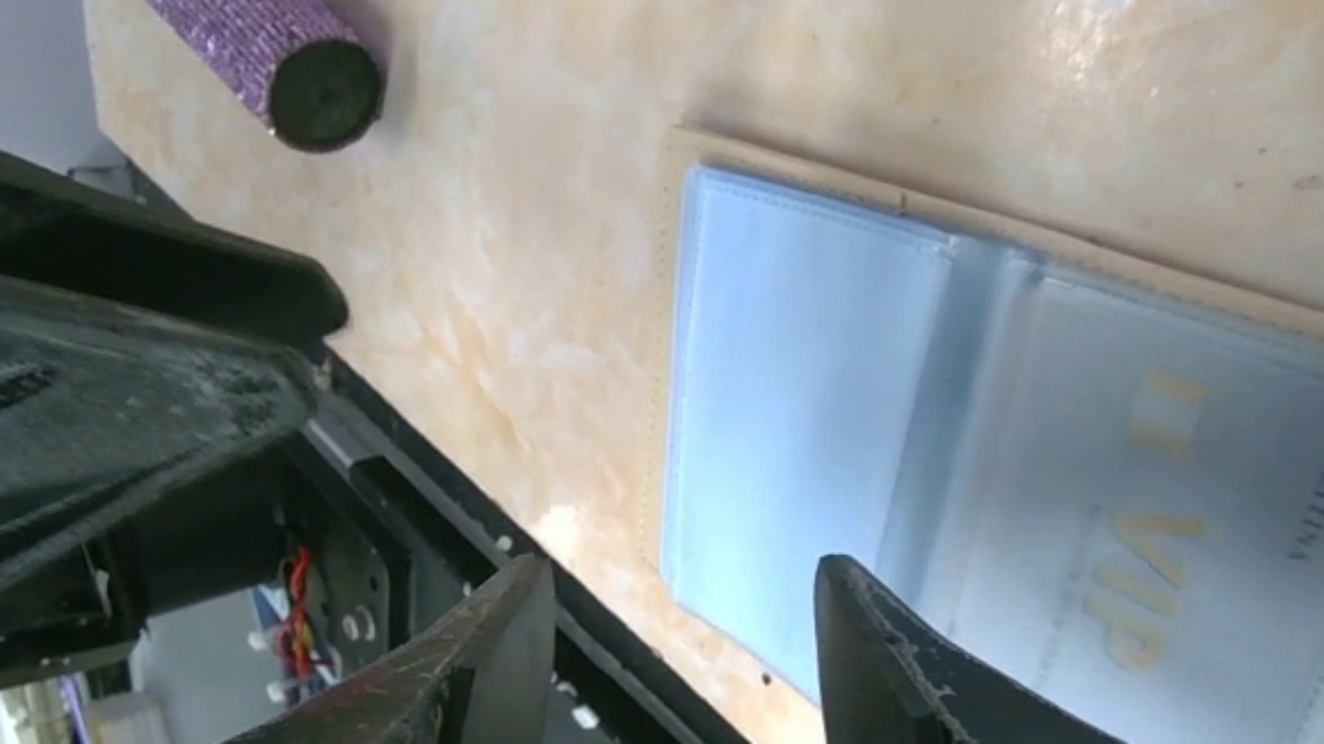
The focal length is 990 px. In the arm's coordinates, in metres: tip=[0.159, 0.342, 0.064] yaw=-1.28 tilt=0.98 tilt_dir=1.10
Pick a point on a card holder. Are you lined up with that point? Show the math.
Card holder: at (1083, 425)
Going straight down, the gripper lands at: (856, 514)
Error right in the picture ≈ 0.038 m
Error up in the picture ≈ 0.023 m
Picture right, in the arm's axes = (cos(yaw), sin(yaw)) = (cos(-1.28), sin(-1.28)) = (0.287, -0.958)
Picture up, in the arm's axes = (-sin(yaw), cos(yaw)) = (0.958, 0.287)
Move = error right × picture right + error up × picture up = 0.038 × (0.287, -0.958) + 0.023 × (0.958, 0.287) = (0.033, -0.030) m
Goal = tip + move = (0.159, 0.342) + (0.033, -0.030) = (0.192, 0.312) m
Length of the move = √(0.033² + (-0.030)²) = 0.045 m
Lined up (within 0.02 m)? 0.045 ≥ 0.02, so no
